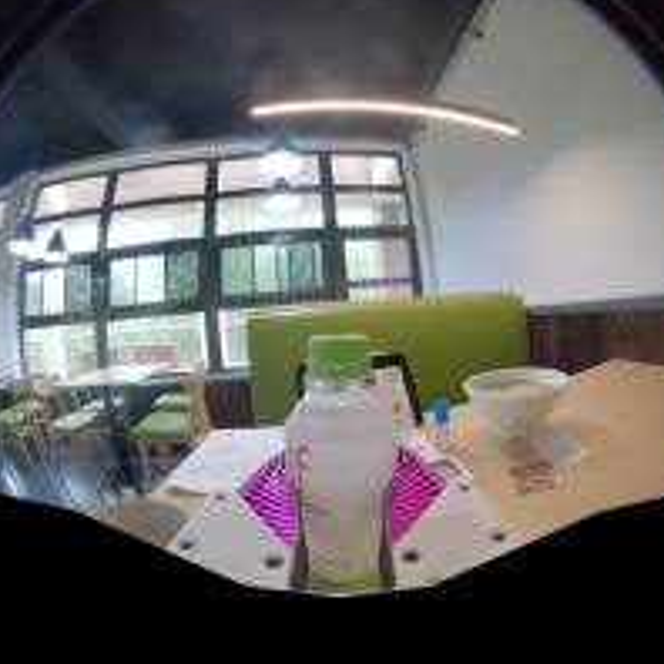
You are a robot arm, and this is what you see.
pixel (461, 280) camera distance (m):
2.39
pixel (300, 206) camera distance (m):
2.97
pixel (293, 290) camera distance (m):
2.98
